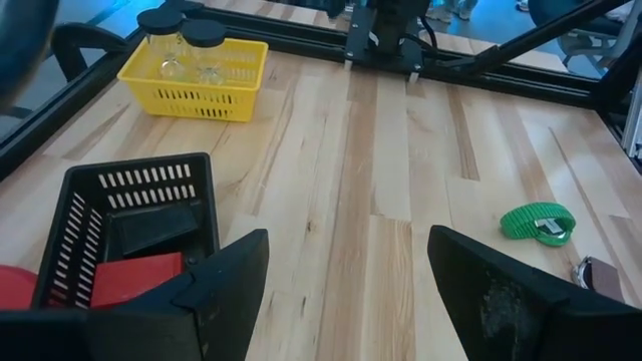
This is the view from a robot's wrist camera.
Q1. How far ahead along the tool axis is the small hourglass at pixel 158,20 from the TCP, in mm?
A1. 292 millimeters.

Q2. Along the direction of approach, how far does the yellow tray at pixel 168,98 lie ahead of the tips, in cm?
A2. 29.0 centimeters.

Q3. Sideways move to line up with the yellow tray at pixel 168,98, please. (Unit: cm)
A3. 19.2 centimeters to the left.

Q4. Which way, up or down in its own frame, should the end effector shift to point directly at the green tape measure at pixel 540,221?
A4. Down.

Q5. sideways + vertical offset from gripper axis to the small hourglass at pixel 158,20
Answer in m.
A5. 0.190 meters to the left / 0.103 meters up.

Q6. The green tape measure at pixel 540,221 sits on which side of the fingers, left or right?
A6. Right.

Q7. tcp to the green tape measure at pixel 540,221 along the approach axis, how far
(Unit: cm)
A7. 21.2 centimeters.

